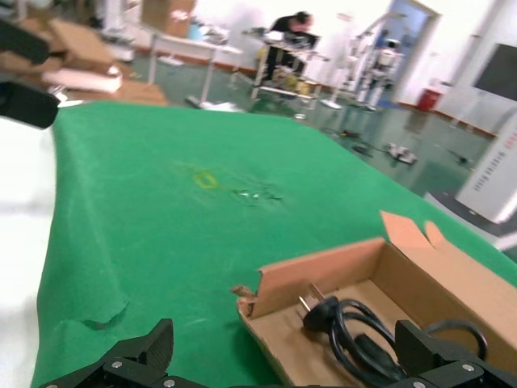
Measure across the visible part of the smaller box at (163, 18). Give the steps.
Real size ≈ 46.8 cm
Edges: (141, 18), (191, 18)
Size in pixels = 191 − 141 = 50 px
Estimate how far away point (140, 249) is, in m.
0.312
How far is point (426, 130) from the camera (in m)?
5.644
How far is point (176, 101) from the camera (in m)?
3.255
